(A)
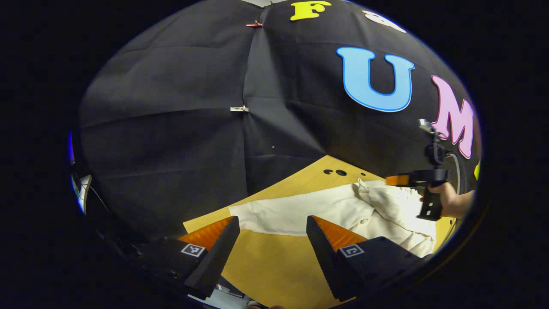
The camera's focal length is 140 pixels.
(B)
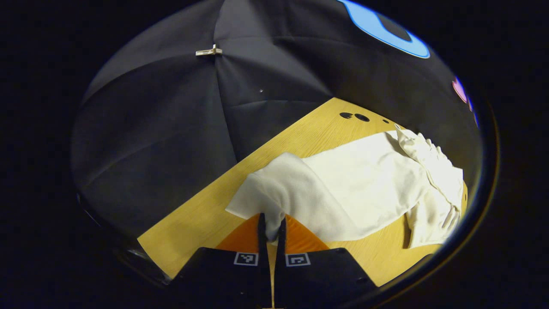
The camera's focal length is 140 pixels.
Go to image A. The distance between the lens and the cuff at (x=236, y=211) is 13.3 inches.
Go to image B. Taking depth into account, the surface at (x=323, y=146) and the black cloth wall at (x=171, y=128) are 20.4 inches apart.
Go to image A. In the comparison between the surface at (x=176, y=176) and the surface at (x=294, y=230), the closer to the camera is the surface at (x=294, y=230).
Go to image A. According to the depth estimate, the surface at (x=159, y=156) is 19.6 inches from the camera.
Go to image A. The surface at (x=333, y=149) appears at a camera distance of 28.1 inches.
